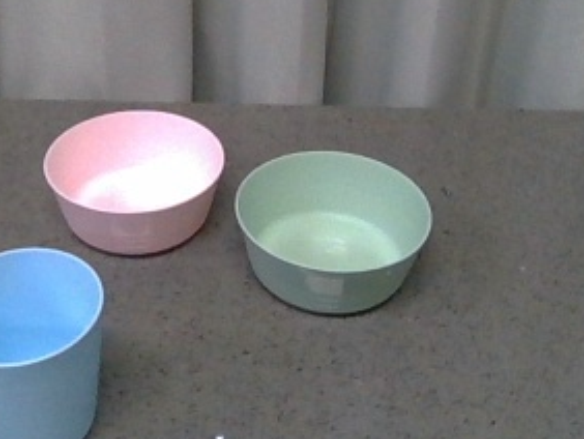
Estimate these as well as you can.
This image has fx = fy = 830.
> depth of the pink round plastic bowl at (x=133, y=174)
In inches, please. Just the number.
23.7
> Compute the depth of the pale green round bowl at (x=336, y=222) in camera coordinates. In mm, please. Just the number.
551
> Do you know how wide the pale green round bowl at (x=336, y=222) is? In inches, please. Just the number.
4.4
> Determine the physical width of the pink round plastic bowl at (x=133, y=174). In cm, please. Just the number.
11.2
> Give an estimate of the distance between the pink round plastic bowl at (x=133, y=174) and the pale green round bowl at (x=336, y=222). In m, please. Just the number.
0.152
